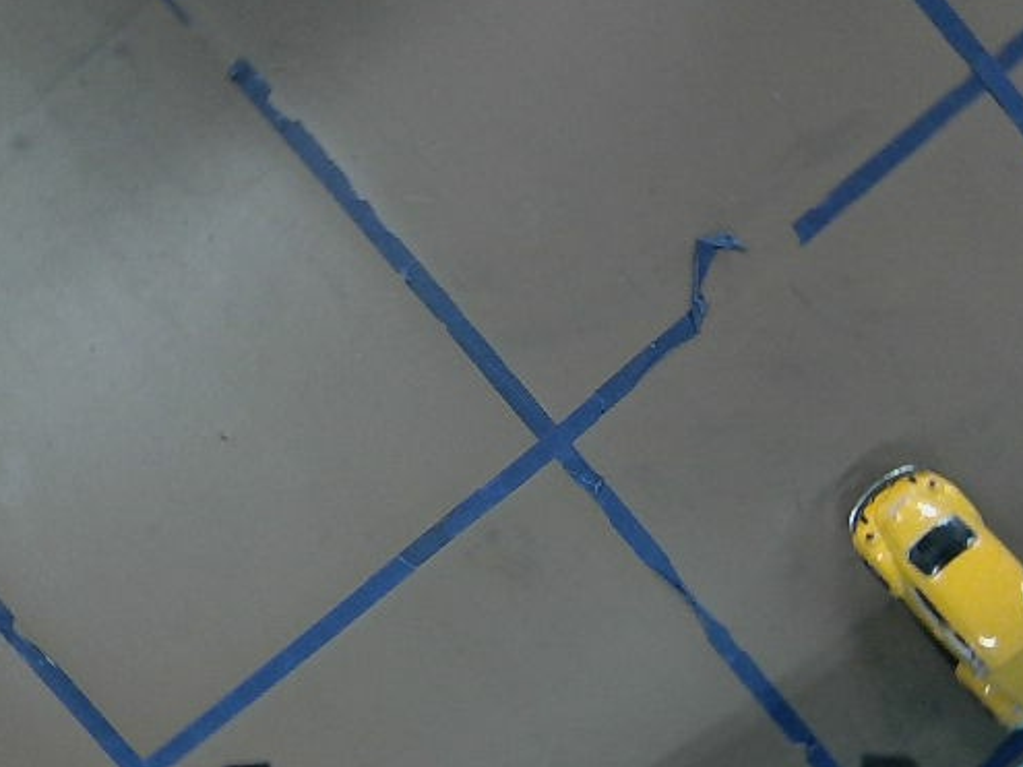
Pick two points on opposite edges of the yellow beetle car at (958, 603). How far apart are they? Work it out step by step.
True size ≈ 4.6 cm
Endpoints: (926, 629), (1015, 558)
Apparent size = √((1015 − 926)² + (629 − 558)²) = 114 px
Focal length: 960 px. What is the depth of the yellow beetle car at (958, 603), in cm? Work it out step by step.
Depth = focal length × true size / apparent size = 960 × 4.6 / 114 = 38.7 cm
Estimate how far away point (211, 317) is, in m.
0.415
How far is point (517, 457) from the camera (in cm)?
41.8
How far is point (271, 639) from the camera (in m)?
0.427
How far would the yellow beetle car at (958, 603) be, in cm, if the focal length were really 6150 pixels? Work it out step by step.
Depth = focal length × true size / apparent size = 6150 × 4.6 / 114 = 248.2 cm
